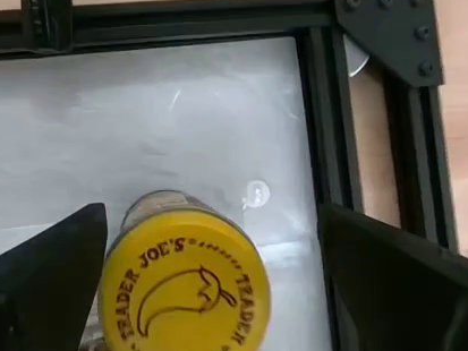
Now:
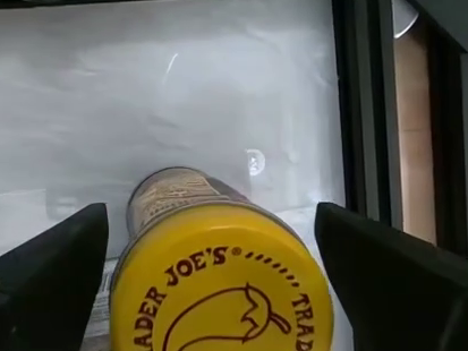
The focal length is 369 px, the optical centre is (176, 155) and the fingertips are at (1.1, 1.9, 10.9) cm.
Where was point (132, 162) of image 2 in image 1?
[125, 187]
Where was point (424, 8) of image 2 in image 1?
[373, 51]
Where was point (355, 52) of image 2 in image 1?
[317, 89]
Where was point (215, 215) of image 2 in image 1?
[178, 215]
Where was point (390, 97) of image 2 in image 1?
[349, 126]
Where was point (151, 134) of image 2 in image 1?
[144, 162]
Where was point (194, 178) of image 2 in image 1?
[175, 196]
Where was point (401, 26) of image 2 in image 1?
[355, 66]
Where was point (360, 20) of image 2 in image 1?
[319, 62]
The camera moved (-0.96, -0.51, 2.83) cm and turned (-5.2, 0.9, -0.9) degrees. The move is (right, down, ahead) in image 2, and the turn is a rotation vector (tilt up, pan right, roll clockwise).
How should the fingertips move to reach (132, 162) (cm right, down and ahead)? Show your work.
In image 1: (125, 187)
Lens distortion: small, but the parallax is too slight for a reliable depth
Estimated depth ≈ 18.3 cm
Right of the camera = (x - centre x) × depth / focal length = (132 - 176) × 18.3 / 369 = -2.2 cm
Down from the camera = (y - centre y) × depth / focal length = (162 - 155) × 18.3 / 369 = 0.3 cm
Offset = (right, down, depth) - fingertips = (-2.2, 0.3, 18.3) - (1.1, 1.9, 10.9) = (-3.3, -1.6, 7.4) cm
Would closing now pinch that exact spot? no
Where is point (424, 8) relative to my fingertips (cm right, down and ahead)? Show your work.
In image 1: (373, 51)
Lens distortion: small
With the camera's turn undone = (373, 51) rotated by (5.2, -0.9, 0.9) degrees = (373, 18)
Parallax in x = 373 - 424 = -51 px
Pixels from centre = 373 - 176 = 197 px
Depth = (focal length × move right - pixels from centre × move ahead) / parallax = (369 × (-0.96) - 197 × 2.83) / (-51) = (-354.24 - 557.51) / (-51) = -911.75 / (-51) = 17.9 cm
Right of the camera ≈ 12.2 cm
Down from the camera ≈ -7.3 cm
Offset = (right, down, depth) - fingertips = (12.2, -7.3, 17.9) - (1.1, 1.9, 10.9) = (11.1, -9.2, 7.0) cm
Would closing now pinch that exact spot? no
